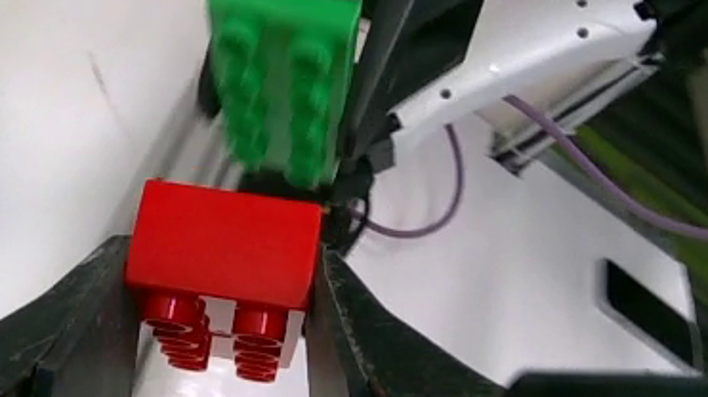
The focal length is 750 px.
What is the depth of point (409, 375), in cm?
8.2
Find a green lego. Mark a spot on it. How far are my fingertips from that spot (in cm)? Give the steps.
Where the fingertips would meet: at (221, 260), depth: about 14.9 cm
Green lego: at (283, 31), depth: about 15.8 cm
Ahead = object depth - fingertip depth = 15.8 - 14.9 = 0.9 cm
Right of the fingertips: about 1.3 cm
Down from the fingertips: about -4.7 cm
Distance = sqrt(ahead^2 + right^2 + down^2) = sqrt(0.9^2 + 1.3^2 + (-4.7)^2) = 5.0 cm
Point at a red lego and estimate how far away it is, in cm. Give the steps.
Location: (224, 245)
Edges: (126, 266), (309, 296)
Apparent size = sqrt((309 - 126)^2 + (296 - 266)^2) = 185 px
Actual size: about 3.1 cm
Depth = focal length * actual size / apparent size = 750 * 3.1 / 185 = 12.6 cm
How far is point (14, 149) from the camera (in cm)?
54.2
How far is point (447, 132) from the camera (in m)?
0.839
